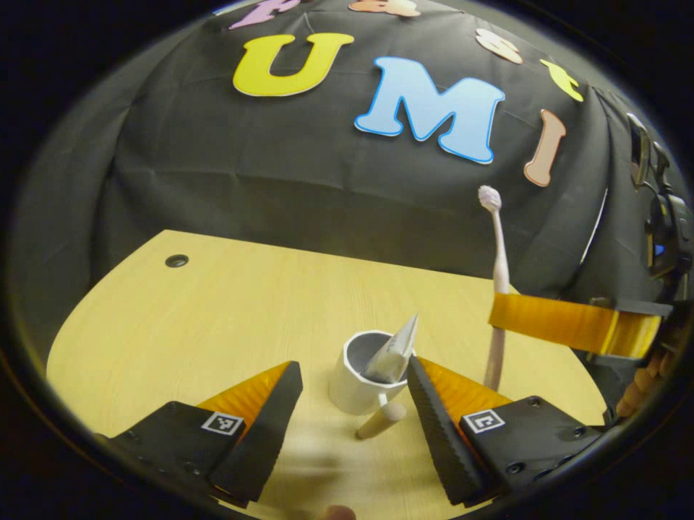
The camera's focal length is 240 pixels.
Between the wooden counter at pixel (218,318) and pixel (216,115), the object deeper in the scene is pixel (216,115).
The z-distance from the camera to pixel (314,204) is 65 cm.
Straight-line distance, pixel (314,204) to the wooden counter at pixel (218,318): 45 cm.
